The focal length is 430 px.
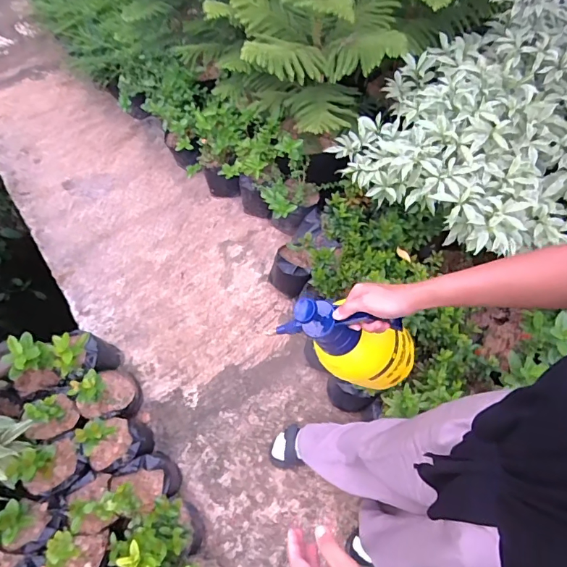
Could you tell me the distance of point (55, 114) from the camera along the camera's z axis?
2.086m

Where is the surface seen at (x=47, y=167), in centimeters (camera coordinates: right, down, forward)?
(-100.3, -49.6, 187.5)

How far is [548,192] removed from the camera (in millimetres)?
965

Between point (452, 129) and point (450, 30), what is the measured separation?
1.906 ft

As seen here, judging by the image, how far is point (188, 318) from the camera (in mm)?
1376

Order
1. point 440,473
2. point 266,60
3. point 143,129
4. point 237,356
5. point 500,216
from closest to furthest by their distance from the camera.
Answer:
point 440,473 → point 500,216 → point 266,60 → point 237,356 → point 143,129

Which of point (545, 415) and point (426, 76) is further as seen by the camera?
point (426, 76)

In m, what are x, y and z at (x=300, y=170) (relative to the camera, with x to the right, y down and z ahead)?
(0.055, -0.365, 1.377)

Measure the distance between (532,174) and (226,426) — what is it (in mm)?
1017

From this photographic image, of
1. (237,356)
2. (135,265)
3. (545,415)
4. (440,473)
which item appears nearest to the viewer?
(545,415)

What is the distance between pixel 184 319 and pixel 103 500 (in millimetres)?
537

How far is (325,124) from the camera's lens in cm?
111.5

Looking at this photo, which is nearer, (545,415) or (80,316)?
(545,415)

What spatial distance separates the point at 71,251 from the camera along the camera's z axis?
5.204 ft

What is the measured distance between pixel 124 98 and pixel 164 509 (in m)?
1.460

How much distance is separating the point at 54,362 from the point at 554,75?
4.717 ft

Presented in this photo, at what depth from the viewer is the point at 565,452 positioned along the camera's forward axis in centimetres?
24.5

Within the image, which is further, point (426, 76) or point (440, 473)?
point (426, 76)

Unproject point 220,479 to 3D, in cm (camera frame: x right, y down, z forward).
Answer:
(-16.6, 52.3, 119.3)

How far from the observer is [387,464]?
0.724 metres

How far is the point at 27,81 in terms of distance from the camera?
2213 millimetres

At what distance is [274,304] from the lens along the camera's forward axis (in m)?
1.399

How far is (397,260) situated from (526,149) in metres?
0.433
